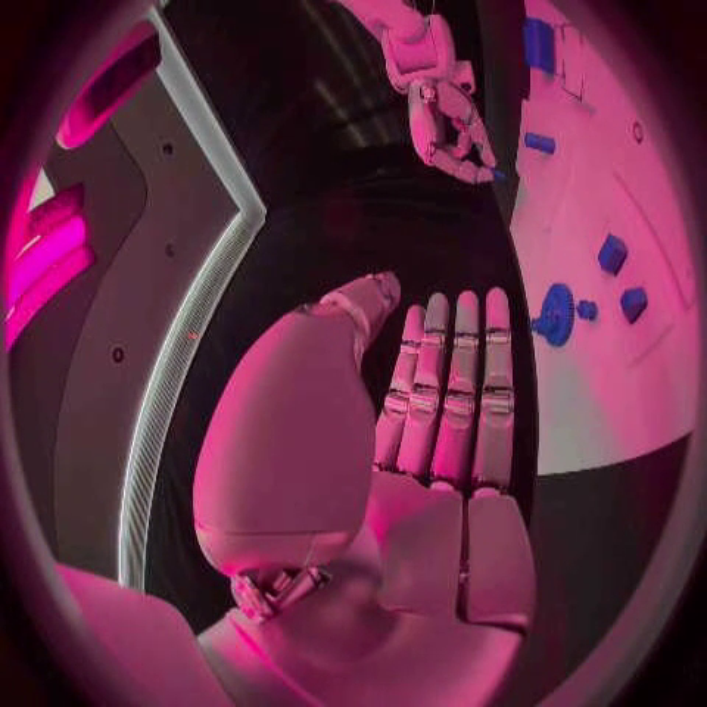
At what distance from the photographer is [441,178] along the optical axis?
83.9cm

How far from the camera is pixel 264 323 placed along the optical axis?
93.5 centimetres

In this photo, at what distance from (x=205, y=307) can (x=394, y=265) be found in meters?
1.266

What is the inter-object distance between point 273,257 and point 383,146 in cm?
86.1

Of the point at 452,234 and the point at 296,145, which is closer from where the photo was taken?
the point at 452,234

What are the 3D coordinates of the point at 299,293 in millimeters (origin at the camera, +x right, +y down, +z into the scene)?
(-270, -221, 910)

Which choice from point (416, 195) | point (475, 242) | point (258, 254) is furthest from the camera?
point (258, 254)

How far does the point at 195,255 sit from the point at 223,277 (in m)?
0.251

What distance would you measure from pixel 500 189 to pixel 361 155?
0.971 meters

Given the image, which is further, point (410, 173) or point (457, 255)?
point (410, 173)

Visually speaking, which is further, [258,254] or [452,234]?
[258,254]

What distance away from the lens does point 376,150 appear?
92.9 centimetres

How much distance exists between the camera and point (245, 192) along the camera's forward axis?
4.038 ft

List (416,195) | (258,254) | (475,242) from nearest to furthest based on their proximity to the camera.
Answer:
(475,242) < (416,195) < (258,254)

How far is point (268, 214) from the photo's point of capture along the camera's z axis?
56.50 inches

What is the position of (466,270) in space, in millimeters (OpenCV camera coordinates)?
(399, -235, 625)

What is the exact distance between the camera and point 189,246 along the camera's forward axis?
1009 mm

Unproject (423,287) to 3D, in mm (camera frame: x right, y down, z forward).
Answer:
(242, -182, 669)

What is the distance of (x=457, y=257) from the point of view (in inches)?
25.85

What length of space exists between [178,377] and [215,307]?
1.573 feet

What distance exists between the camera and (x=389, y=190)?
0.939 metres

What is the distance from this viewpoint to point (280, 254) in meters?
1.109

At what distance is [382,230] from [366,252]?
12.6 cm
